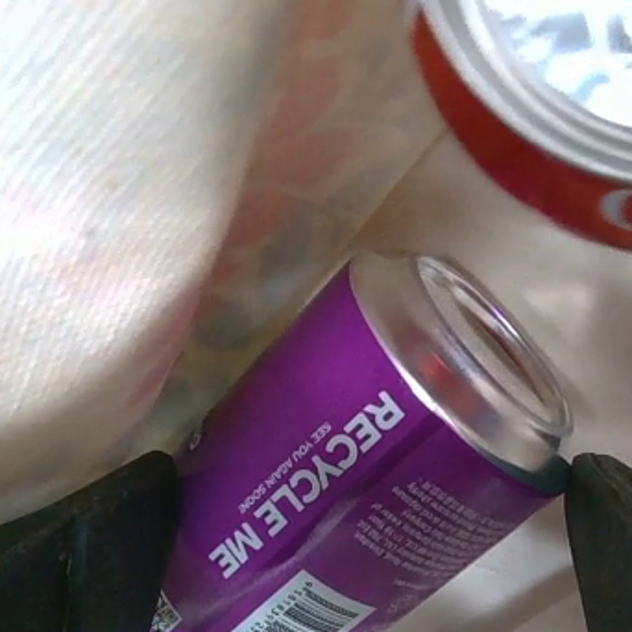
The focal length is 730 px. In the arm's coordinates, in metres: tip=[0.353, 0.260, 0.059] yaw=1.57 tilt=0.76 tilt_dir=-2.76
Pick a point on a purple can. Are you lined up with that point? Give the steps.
Purple can: pixel (361, 546)
Spot straight below the gripper: (377, 467)
Gap right in the picture: about 0.004 m
Gap up in the picture: about -0.008 m
Picture right, in the arm's axes = (cos(yaw), sin(yaw)) = (cos(1.57), sin(1.57)) = (0.001, 1.000)
Picture up, in the arm's axes = (-sin(yaw), cos(yaw)) = (-1.000, 0.001)
Move = gap right * picture right + gap up * picture up = 0.004 * (0.001, 1.000) + (-0.008) * (-1.000, 0.001) = (0.008, 0.004) m
Target = tip + move = (0.353, 0.260) + (0.008, 0.004) = (0.361, 0.264) m
Distance to move = sqrt(0.008^2 + 0.004^2) = 0.009 m
Lined up (within 0.02 m)? 0.009 < 0.02, so yes
